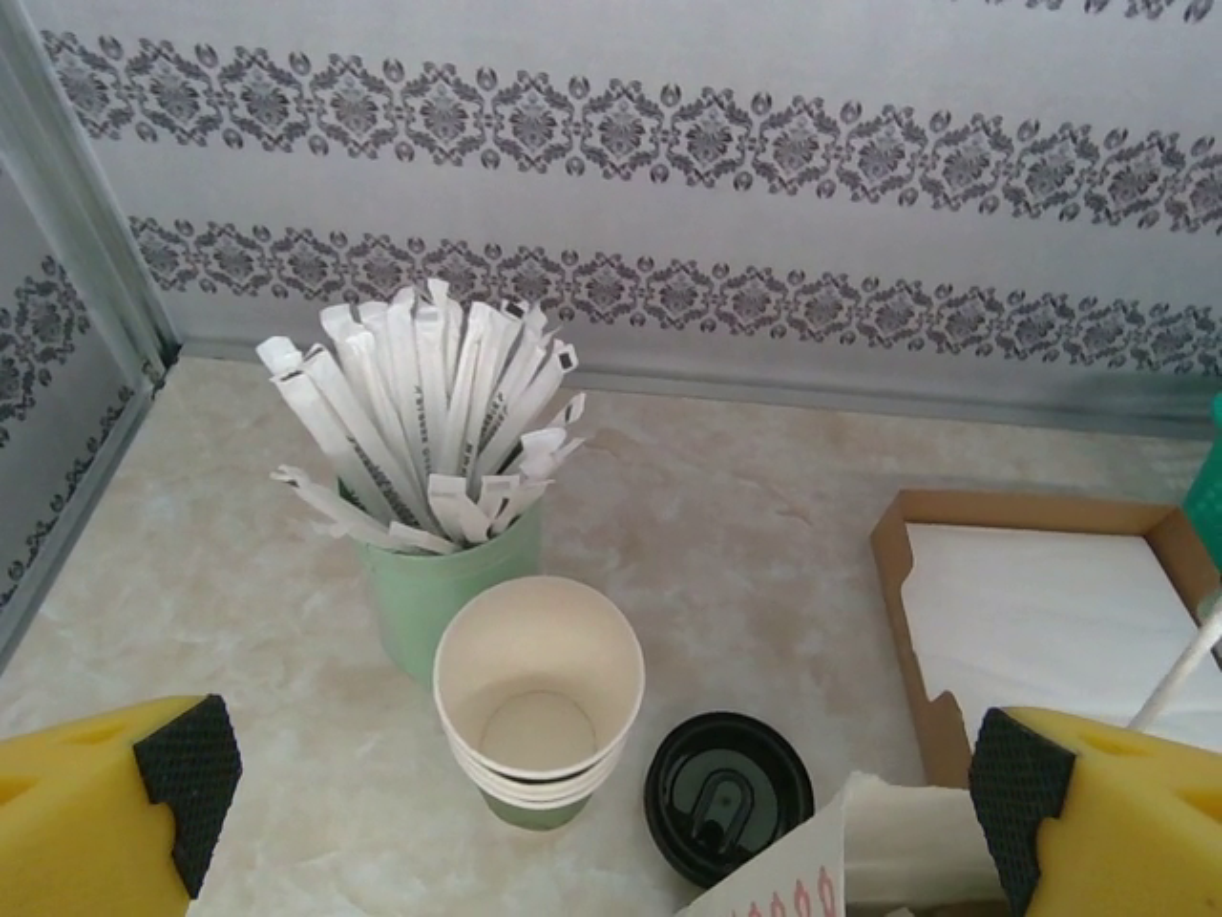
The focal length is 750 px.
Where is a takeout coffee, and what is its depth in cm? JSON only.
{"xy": [728, 793], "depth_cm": 41.8}
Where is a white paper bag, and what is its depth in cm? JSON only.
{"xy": [802, 883], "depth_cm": 19.9}
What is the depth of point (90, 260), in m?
0.570
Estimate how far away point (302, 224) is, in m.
0.572
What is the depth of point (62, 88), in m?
0.498
